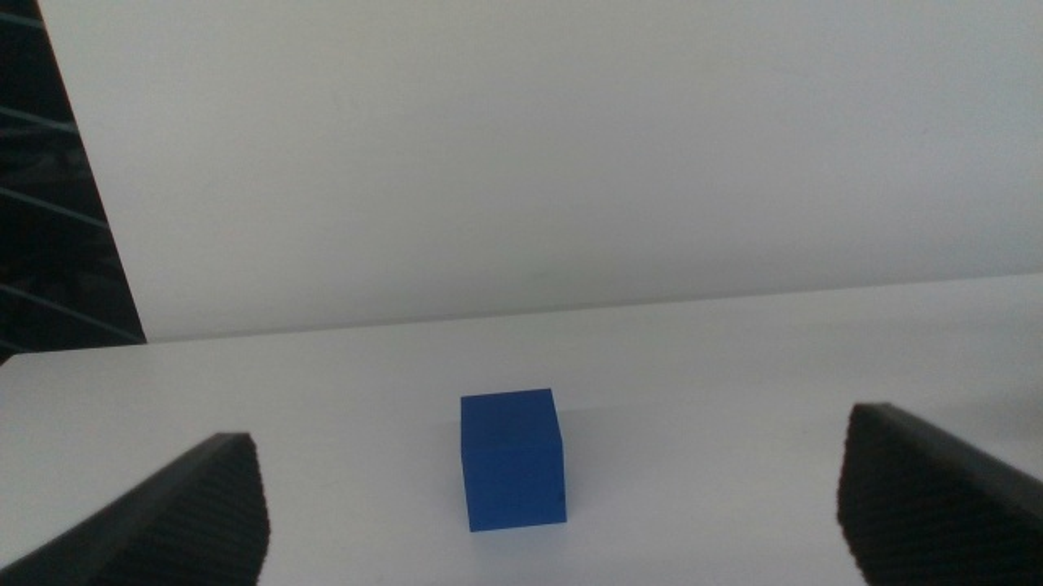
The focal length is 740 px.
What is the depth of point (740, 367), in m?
0.50
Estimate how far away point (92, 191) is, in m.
0.57
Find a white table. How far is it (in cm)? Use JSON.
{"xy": [734, 375], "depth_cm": 49.4}
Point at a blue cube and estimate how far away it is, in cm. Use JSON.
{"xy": [514, 459], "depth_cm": 35.4}
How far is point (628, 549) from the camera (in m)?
0.36
